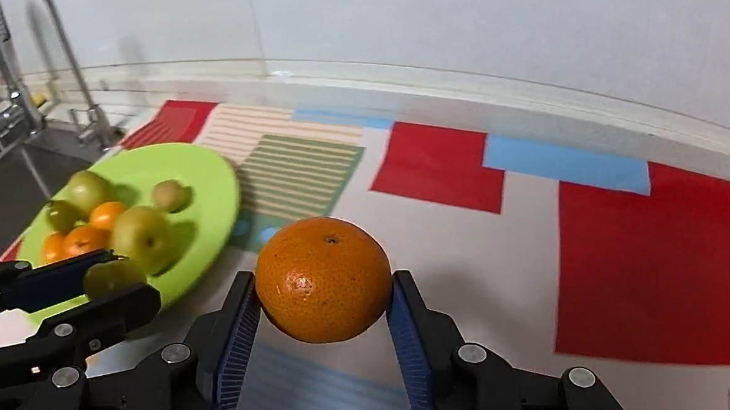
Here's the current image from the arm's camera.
Q: Which of the metal faucet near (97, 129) or the orange near (322, 272) could a straight wire from the camera reach only using the longer length?
A: the metal faucet
Q: Moving straight at a fixed speed, which of the orange near (322, 272) or the metal faucet would take the camera fewer seconds to touch?
A: the orange
Q: Viewing this photo on a small screen that starts at the top and scrolls down, which of the orange near (322, 272) or the metal faucet comes into view first?
A: the metal faucet
Q: If you numbered the orange near (322, 272) and the metal faucet from left to right, which would get number 1: the orange near (322, 272) or the metal faucet?
A: the metal faucet
Q: Along the camera's left-right direction, which way would the metal faucet have to move to get closer to the orange near (322, 272): left or right?
A: right
Q: Sorting the metal faucet and the orange near (322, 272) by pixel row counted from the top, smallest first, which ends up first in the list: the metal faucet or the orange near (322, 272)?
A: the metal faucet
